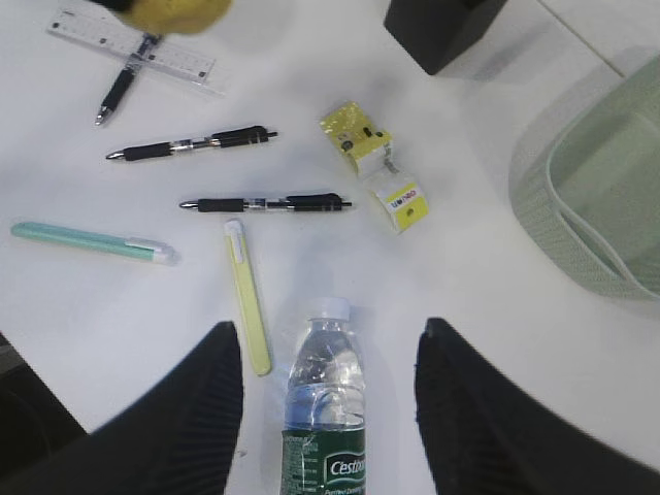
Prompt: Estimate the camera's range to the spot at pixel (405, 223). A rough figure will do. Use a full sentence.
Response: Looking through the camera, the spot at pixel (405, 223) is about 448 mm away.

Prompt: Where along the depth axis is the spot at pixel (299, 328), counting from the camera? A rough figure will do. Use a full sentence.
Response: The distance from the camera to the spot at pixel (299, 328) is 422 mm.

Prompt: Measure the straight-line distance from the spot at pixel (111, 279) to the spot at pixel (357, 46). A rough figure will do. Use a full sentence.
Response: The direct distance between the spot at pixel (111, 279) and the spot at pixel (357, 46) works out to 309 mm.

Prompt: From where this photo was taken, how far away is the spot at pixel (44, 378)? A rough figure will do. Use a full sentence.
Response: Measured from the camera, the spot at pixel (44, 378) is 397 mm away.

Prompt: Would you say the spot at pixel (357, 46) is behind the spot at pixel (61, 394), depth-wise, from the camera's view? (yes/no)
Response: yes

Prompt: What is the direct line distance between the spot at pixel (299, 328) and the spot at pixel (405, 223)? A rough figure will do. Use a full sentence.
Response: The segment joining the spot at pixel (299, 328) and the spot at pixel (405, 223) has a length of 130 mm.

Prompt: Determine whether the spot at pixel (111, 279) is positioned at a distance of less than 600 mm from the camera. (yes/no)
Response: yes

